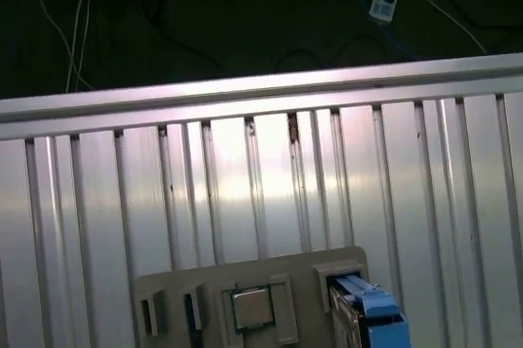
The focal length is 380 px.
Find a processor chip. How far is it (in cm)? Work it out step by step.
Pixel: (252, 309)
Endpoints: (249, 288), (256, 327)
Apparent size = √((256 - 249)² + (327 - 288)²) = 40 px
Actual size ≈ 3.4 cm
Distance = focal length × actual size / apparent size = 380 × 3.4 / 40 = 32.3 cm
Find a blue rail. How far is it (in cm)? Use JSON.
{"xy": [382, 335], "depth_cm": 18.6}
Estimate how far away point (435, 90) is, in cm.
35.4
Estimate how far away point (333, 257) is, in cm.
33.9
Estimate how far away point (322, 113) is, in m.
0.35
